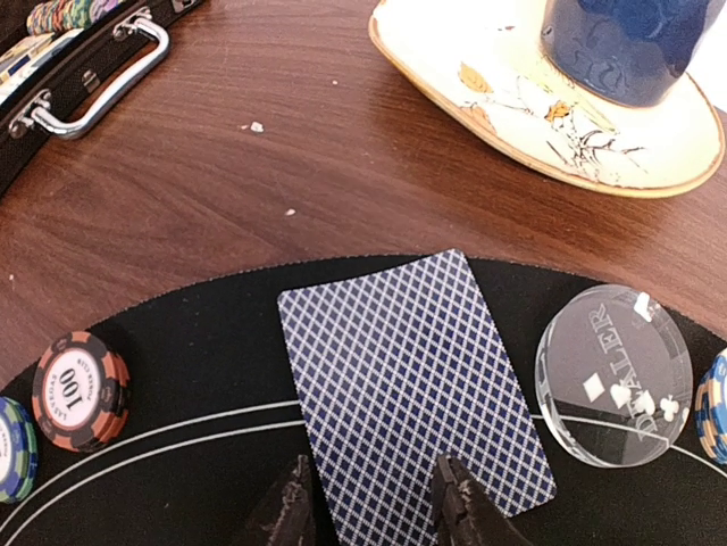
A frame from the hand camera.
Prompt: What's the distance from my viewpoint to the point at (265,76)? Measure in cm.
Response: 18.5

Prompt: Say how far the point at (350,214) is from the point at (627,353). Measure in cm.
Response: 10.8

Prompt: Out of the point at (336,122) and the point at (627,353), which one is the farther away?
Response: point at (336,122)

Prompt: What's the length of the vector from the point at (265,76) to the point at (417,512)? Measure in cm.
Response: 20.7

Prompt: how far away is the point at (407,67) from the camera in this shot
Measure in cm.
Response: 14.2

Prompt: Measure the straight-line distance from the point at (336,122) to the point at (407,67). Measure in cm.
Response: 4.1

